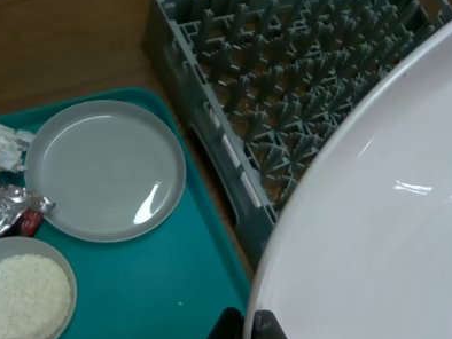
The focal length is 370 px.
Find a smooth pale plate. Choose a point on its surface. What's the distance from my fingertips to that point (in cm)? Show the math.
Where the fingertips would meet: at (242, 325), depth ≈ 9.5 cm
Smooth pale plate: at (106, 170), depth ≈ 47.0 cm
Forward = object depth - fingertip depth = 47.0 - 9.5 = 37.5 cm
Right of the fingertips ≈ -17.6 cm
Down from the fingertips ≈ -6.3 cm
Distance = √(forward² + right² + down²) = √(37.5² + (-17.6)² + (-6.3)²) = 41.9 cm
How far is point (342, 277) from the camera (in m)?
0.111
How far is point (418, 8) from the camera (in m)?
0.674
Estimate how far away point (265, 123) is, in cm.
55.6
